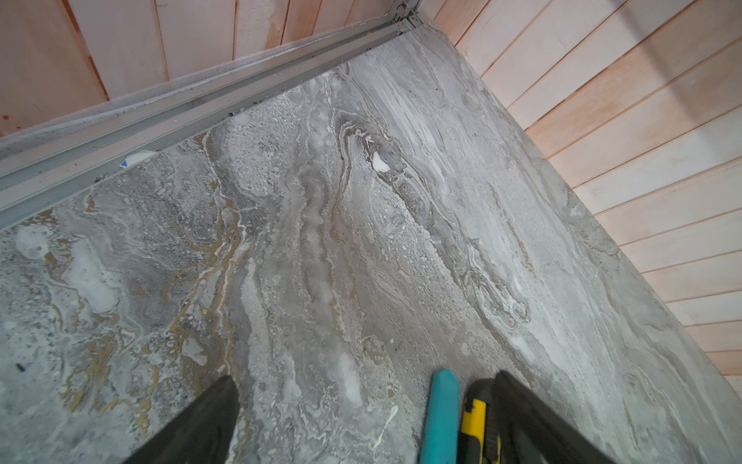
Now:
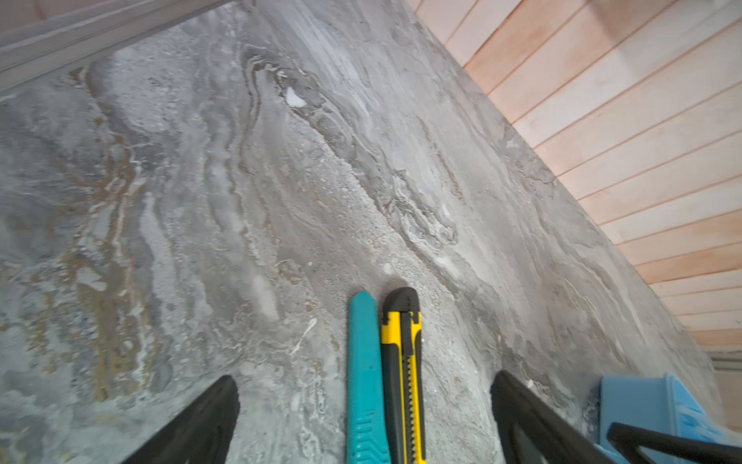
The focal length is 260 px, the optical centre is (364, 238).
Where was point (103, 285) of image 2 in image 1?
[204, 359]
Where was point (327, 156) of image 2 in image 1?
[408, 222]
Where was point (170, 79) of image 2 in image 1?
[276, 143]
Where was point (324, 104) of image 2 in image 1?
[405, 169]
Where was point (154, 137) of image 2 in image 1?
[259, 201]
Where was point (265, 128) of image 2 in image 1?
[354, 193]
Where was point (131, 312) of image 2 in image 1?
hidden
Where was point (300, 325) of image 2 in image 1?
[382, 413]
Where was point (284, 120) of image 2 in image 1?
[370, 185]
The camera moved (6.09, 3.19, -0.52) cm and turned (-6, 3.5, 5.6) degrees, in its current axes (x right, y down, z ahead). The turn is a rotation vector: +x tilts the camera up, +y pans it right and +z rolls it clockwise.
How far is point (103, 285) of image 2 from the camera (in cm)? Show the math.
Same point in image 1: (204, 359)
Lens distortion: small, but non-square pixels can throw off triangulation
Estimated depth ≈ 15.4 cm
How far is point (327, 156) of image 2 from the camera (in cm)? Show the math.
Same point in image 1: (408, 222)
Lens distortion: small
Without the rotation = (408, 222) rotated by (6, -3.5, -5.6) degrees = (389, 191)
Disparity in x = 389 − 327 = 62 px
Pixels from centre = 389 − 364 = 25 px
Depth = (focal length × move right − pixels from centre × move ahead) ÷ disparity = (260 × 6.09 − 25 × (-0.52)) ÷ 62 = (1583.4 − (-13)) ÷ 62 = 1596.4 ÷ 62 = 25.7 cm
